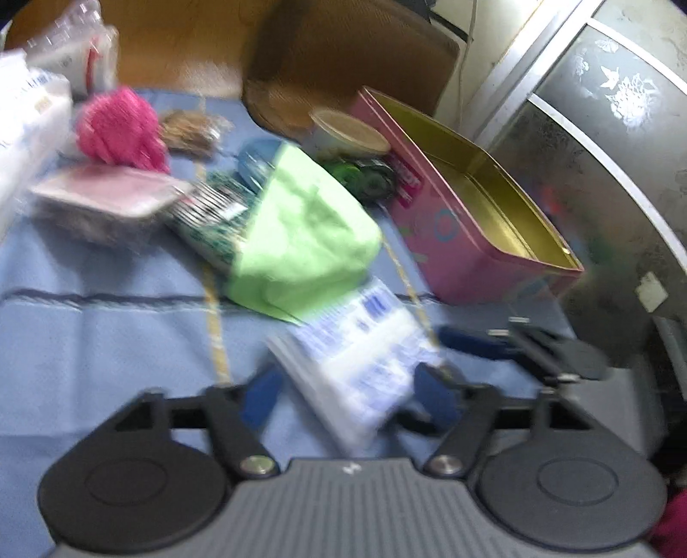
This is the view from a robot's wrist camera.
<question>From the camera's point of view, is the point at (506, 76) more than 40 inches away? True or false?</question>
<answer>false</answer>
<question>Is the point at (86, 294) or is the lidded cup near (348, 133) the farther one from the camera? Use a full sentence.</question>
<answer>Between the point at (86, 294) and the lidded cup near (348, 133), the greater distance from the camera belongs to the lidded cup near (348, 133).</answer>
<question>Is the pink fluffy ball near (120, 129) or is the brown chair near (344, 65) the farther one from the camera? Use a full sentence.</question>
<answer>Between the pink fluffy ball near (120, 129) and the brown chair near (344, 65), the greater distance from the camera belongs to the brown chair.</answer>
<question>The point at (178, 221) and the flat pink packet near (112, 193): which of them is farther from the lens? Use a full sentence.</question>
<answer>Checking the point at (178, 221) against the flat pink packet near (112, 193), the farther from the camera turns out to be the point at (178, 221).</answer>
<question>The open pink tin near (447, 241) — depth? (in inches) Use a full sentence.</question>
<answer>The distance from the camera to the open pink tin near (447, 241) is 10.2 inches.</answer>
